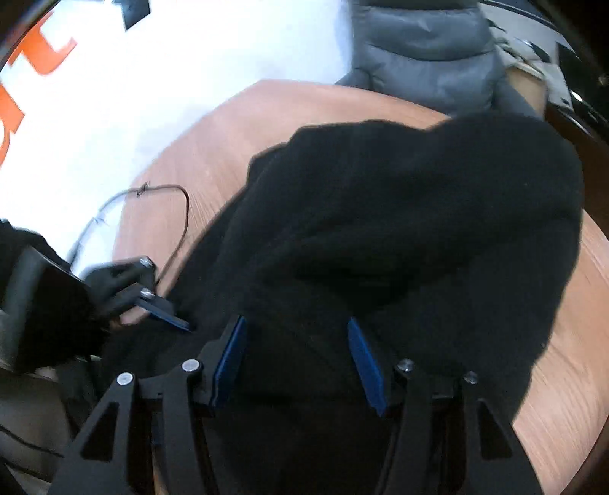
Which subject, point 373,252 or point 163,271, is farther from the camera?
point 163,271

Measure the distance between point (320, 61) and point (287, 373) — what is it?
1116 millimetres

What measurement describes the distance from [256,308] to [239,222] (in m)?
0.057

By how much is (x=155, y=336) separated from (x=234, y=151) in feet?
1.128

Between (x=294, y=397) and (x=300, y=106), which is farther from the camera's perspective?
(x=300, y=106)

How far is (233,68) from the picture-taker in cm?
65.9

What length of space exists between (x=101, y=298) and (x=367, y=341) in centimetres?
17.3

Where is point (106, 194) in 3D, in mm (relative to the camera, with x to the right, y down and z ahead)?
(-805, -269, 709)

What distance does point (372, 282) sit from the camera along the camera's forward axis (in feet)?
0.406

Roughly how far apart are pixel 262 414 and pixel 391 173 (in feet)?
0.480

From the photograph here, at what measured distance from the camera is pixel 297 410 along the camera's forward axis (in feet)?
0.318

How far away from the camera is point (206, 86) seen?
2.186ft

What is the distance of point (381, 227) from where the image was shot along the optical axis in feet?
0.385

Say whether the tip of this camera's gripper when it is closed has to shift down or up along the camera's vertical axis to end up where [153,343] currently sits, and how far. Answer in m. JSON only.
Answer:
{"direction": "down", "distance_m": 0.030}

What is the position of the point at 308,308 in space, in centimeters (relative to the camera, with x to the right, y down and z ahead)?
(0.5, 2.5, 11.7)

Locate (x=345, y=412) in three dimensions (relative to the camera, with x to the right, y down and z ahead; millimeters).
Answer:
(22, 73, 93)

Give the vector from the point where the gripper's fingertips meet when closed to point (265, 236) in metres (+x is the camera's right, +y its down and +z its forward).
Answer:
(-0.020, -0.049, 0.005)

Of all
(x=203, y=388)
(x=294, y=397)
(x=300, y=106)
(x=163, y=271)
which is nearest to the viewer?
(x=203, y=388)

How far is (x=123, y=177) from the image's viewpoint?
726 millimetres

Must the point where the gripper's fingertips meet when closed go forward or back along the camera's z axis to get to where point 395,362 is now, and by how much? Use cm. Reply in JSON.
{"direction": "back", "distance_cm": 5.4}

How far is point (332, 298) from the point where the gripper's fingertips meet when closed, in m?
0.024

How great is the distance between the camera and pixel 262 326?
114 mm

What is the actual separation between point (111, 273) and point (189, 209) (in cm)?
23.0

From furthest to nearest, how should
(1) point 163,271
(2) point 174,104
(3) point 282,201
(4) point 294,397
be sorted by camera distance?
1. (2) point 174,104
2. (1) point 163,271
3. (3) point 282,201
4. (4) point 294,397

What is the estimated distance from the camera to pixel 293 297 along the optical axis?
0.119 metres

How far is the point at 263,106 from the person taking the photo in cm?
47.9
